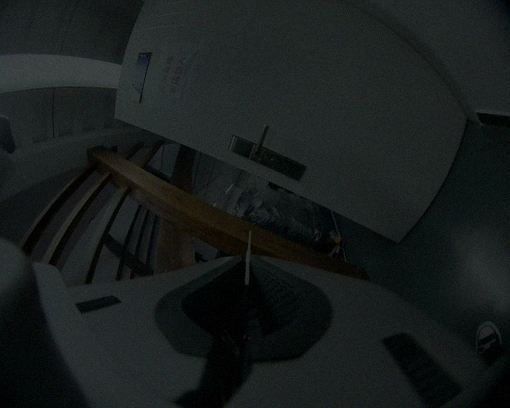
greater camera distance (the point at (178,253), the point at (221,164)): point at (221,164)
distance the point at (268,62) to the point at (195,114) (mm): 374
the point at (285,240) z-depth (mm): 822
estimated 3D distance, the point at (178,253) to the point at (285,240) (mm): 595
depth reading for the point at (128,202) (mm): 2069
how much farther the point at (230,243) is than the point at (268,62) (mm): 350
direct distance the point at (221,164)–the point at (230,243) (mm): 3685
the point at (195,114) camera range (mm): 519
